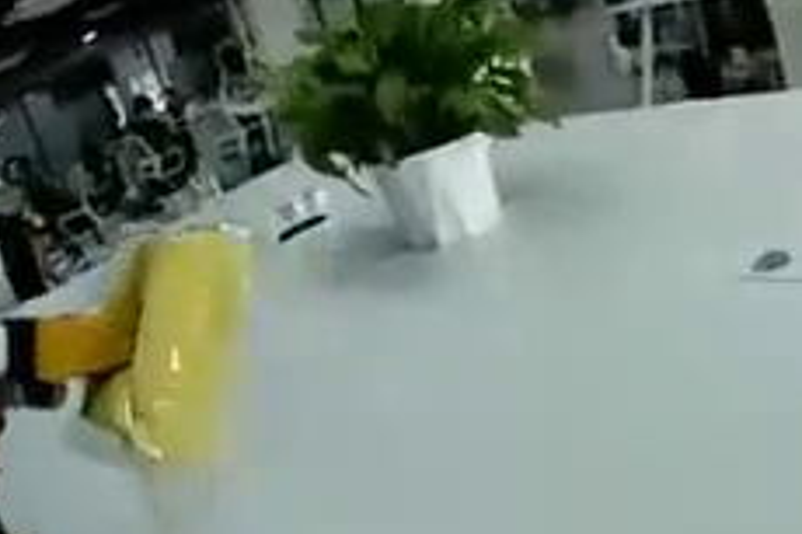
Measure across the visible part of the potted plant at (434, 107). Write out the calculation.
True size ≈ 29.8 cm
Opposite edges: (349, 179), (526, 32)
Size in pixels = √((526 - 349)² + (179 - 32)²) = 230 px
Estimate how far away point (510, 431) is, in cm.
52.4
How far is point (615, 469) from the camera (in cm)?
44.2
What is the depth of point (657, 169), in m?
1.010
